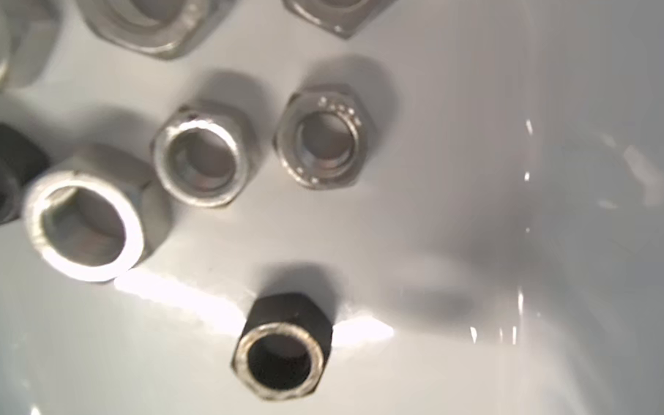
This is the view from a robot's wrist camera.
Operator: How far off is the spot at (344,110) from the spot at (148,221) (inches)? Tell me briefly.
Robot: The 3D distance between the spot at (148,221) and the spot at (344,110) comes to 1.8 inches.
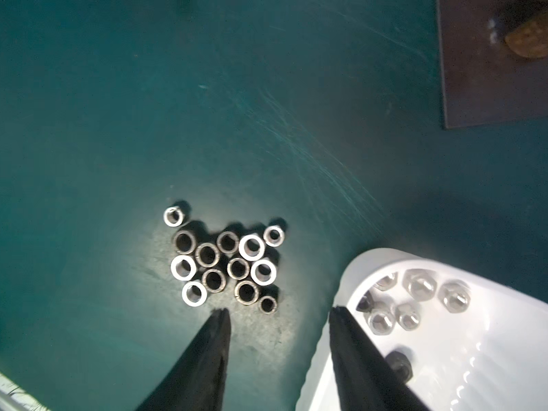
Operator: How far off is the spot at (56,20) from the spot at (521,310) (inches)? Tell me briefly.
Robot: The 3D distance between the spot at (521,310) and the spot at (56,20) comes to 19.0 inches.
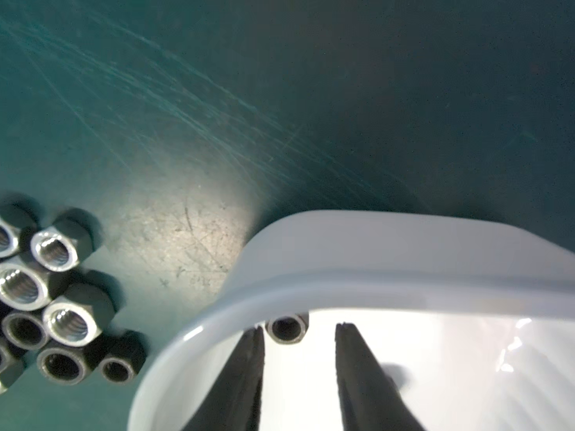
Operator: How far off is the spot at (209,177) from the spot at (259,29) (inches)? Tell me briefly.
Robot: The 3D distance between the spot at (259,29) and the spot at (209,177) comes to 2.2 inches.
